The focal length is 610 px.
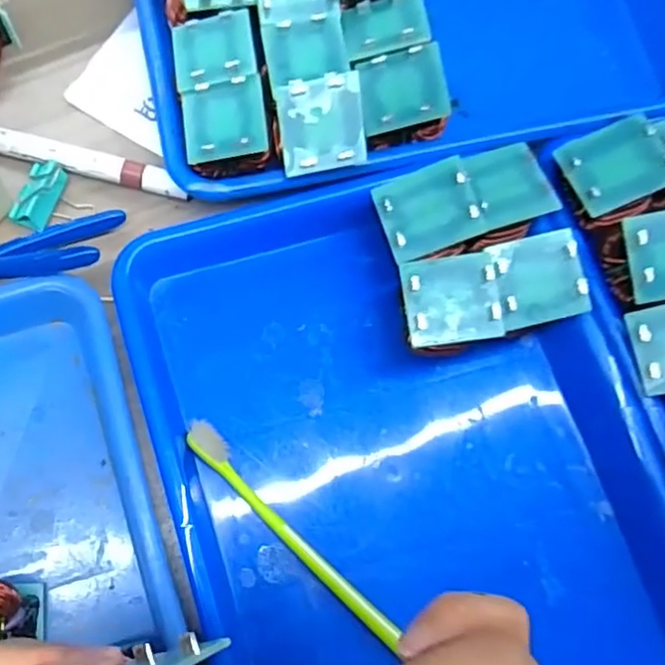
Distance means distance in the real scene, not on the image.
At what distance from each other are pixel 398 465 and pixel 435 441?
1.00 inches

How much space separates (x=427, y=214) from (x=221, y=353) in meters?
0.133

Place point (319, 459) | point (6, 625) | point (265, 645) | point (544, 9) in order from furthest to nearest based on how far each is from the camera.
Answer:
point (544, 9) > point (319, 459) > point (265, 645) > point (6, 625)

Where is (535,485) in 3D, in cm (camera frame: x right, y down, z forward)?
(10.5, 8.8, 36.4)

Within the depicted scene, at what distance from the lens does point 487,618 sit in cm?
15.7

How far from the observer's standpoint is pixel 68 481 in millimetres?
304

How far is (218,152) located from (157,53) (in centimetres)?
9.1

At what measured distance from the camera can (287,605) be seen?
30.8cm

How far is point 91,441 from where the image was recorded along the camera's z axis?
12.28 inches

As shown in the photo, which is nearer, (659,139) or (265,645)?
(265,645)

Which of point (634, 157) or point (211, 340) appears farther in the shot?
point (634, 157)

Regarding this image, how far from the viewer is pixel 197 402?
33.7cm

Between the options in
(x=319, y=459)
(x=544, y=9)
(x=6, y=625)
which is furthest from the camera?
(x=544, y=9)

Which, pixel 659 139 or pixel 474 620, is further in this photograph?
pixel 659 139

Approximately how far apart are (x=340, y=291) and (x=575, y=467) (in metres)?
0.162

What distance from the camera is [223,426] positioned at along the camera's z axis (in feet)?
1.100

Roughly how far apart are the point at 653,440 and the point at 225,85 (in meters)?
0.298

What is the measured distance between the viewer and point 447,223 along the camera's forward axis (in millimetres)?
357

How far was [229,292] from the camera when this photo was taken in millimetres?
364

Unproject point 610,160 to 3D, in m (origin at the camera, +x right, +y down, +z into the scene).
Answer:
(0.139, -0.086, 0.392)

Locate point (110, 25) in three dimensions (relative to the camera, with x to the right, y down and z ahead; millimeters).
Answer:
(-155, -206, 421)

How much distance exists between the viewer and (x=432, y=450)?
36.1 centimetres

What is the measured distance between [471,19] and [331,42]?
6.24 inches
